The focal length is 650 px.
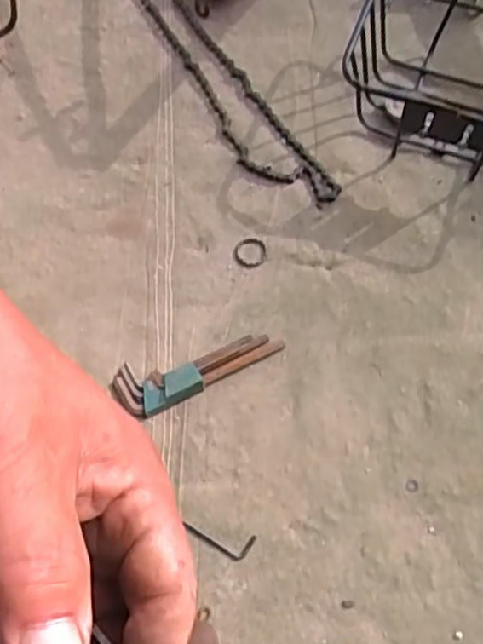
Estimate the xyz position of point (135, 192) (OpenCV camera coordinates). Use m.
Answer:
(-0.124, -0.149, 0.789)

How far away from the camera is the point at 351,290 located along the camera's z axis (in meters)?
0.72

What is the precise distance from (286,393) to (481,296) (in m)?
0.24

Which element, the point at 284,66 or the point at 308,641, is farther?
the point at 284,66

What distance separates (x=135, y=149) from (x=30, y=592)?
70.7cm

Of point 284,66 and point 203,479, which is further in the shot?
point 284,66

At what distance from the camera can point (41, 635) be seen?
148mm

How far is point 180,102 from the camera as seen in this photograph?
2.713 ft

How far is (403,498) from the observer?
0.64m

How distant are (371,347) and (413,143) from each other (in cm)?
25.3

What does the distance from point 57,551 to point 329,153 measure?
69.7cm

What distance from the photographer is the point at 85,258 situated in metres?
0.74

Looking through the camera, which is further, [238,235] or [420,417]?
[238,235]

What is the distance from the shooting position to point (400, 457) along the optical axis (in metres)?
0.65

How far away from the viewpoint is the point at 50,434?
179 millimetres

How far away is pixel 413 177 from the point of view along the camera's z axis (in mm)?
770

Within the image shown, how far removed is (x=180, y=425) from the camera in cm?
66.9

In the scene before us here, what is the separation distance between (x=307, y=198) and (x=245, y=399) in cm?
24.6

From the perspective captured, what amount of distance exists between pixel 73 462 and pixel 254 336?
52.2cm

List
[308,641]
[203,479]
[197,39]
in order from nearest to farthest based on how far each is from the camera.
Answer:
1. [308,641]
2. [203,479]
3. [197,39]

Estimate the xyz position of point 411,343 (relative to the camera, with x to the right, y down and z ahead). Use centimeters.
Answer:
(18.0, 2.4, 69.6)

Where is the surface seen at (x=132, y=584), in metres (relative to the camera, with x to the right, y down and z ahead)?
(-0.034, 0.082, 0.195)

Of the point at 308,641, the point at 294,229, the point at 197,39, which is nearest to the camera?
the point at 308,641
